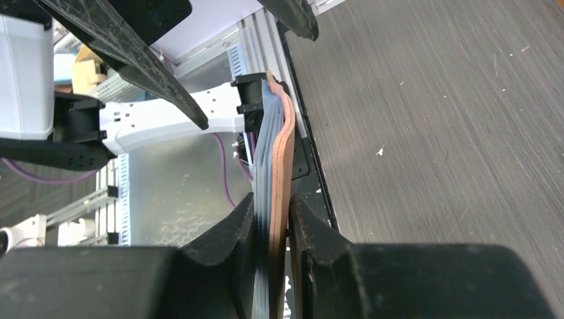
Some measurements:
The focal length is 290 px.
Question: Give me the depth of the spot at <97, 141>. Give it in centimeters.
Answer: approx. 37.7cm

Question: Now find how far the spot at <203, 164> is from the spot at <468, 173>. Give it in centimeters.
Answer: approx. 47.8cm

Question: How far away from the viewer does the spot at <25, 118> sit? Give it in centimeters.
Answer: approx. 30.7cm

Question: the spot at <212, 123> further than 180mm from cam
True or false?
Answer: true

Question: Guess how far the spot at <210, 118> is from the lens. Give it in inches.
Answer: approx. 15.8in

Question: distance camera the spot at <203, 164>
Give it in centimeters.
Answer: approx. 61.4cm

